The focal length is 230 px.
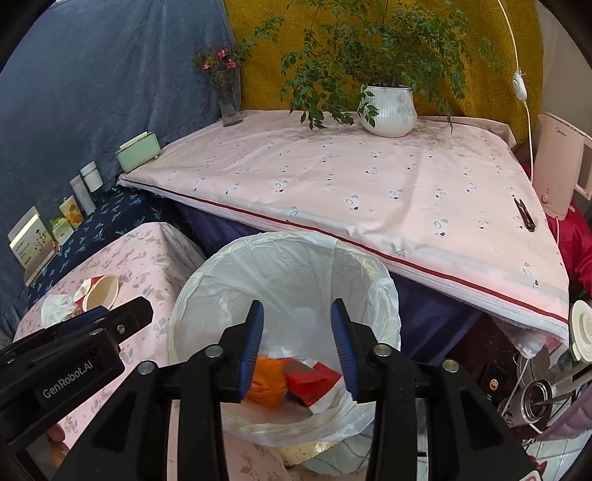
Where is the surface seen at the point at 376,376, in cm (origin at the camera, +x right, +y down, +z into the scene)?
(2.8, 4.6, 6.7)

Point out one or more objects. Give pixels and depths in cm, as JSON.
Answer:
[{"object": "red packet", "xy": [312, 378], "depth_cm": 30.9}, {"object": "lined bin", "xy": [205, 275], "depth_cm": 28.7}]

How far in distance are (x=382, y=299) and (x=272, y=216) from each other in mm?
189

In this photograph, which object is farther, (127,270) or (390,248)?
(127,270)

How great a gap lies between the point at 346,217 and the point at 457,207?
0.568ft

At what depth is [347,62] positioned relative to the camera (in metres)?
0.470

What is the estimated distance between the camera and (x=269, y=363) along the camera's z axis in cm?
30.3

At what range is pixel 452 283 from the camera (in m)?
0.206

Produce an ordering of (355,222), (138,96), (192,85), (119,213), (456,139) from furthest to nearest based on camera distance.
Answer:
1. (192,85)
2. (138,96)
3. (119,213)
4. (456,139)
5. (355,222)

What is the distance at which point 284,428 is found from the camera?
136 mm

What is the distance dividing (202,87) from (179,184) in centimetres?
83.3

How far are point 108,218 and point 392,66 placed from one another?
1.036 m

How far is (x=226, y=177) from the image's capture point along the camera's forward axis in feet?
1.430

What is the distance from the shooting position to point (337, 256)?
0.959ft

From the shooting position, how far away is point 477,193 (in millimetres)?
301

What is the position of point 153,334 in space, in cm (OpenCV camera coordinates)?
(-17.6, 11.4, 23.2)

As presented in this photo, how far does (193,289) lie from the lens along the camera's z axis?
27.1 cm

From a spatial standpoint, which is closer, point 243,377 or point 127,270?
point 243,377
